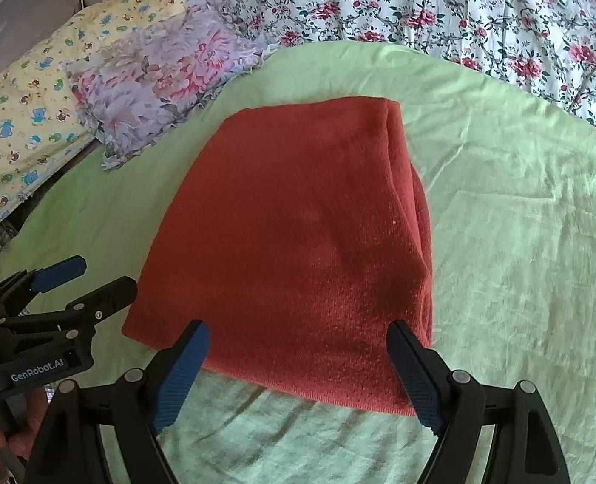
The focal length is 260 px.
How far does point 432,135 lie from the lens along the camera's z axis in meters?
0.253

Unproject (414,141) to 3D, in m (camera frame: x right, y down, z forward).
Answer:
(0.131, -0.114, 0.258)

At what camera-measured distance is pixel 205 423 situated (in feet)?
0.492

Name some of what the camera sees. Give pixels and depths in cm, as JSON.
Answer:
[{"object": "folded red cloth", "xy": [291, 248], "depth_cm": 17.7}]

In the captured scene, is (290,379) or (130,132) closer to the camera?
(290,379)

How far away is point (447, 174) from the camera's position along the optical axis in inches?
8.86

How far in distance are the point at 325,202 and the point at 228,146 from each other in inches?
5.82

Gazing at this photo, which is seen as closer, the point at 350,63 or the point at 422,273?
the point at 422,273

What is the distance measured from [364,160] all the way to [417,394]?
0.167m

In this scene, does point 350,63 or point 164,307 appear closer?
point 164,307

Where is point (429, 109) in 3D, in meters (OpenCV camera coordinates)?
(0.164, -0.166, 0.264)

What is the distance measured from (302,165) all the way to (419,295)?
14.4 cm

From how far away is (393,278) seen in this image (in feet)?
0.462

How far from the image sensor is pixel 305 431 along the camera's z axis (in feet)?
0.453

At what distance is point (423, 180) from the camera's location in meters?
0.228

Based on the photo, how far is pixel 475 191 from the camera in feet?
0.681

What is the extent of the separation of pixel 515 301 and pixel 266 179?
236 millimetres

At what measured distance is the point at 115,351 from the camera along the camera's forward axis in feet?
0.648
